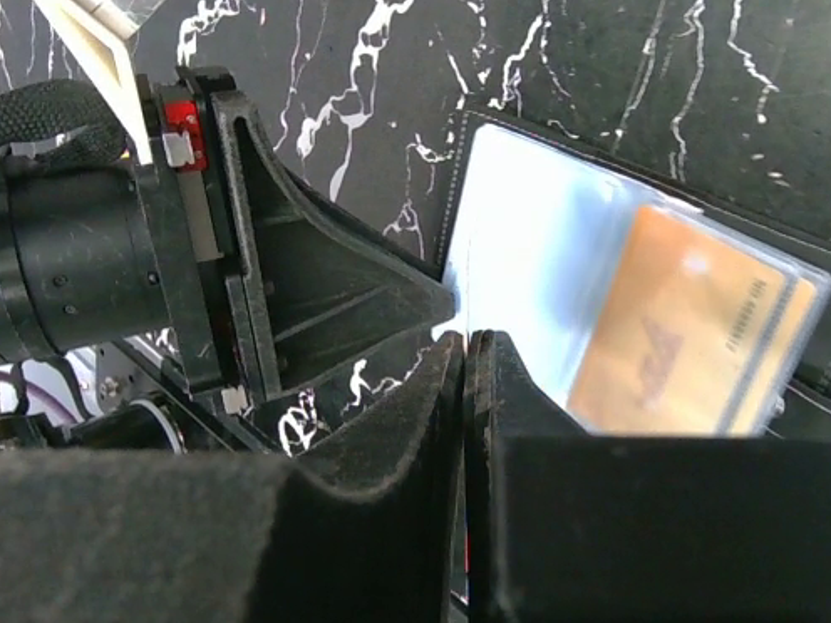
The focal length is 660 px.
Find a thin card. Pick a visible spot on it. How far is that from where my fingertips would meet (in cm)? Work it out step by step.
Where the fingertips would meet: at (469, 342), depth ≈ 14.9 cm
Thin card: at (692, 302), depth ≈ 21.2 cm
Forward = object depth - fingertip depth = 21.2 - 14.9 = 6.3 cm
Right of the fingertips ≈ 6.8 cm
Down from the fingertips ≈ -0.6 cm
Distance = √(forward² + right² + down²) = √(6.3² + 6.8² + (-0.6)²) = 9.3 cm
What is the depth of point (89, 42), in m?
0.161
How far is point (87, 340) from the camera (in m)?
0.197
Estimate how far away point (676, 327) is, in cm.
21.7
